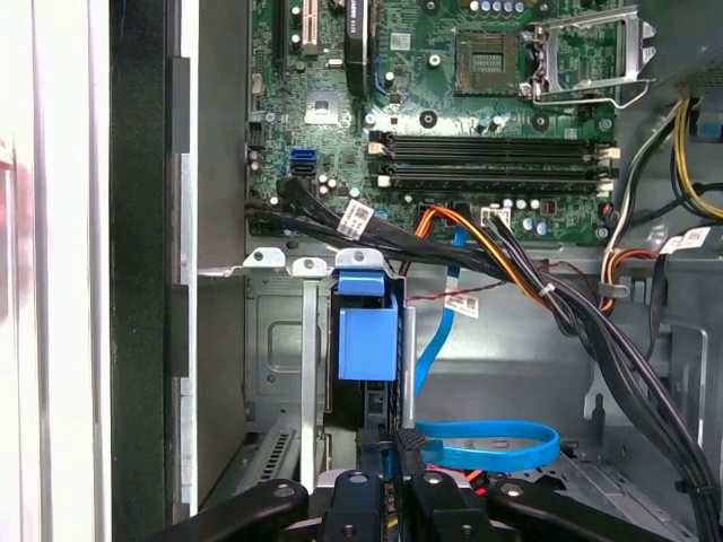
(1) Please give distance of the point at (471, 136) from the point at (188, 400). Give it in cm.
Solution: 23.5 cm
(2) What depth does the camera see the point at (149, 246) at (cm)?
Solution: 14.6 cm
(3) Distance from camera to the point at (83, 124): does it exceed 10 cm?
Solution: yes
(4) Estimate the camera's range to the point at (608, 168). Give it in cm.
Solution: 28.4 cm
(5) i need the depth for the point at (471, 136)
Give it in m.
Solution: 0.294 m
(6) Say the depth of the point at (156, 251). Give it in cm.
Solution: 14.6 cm
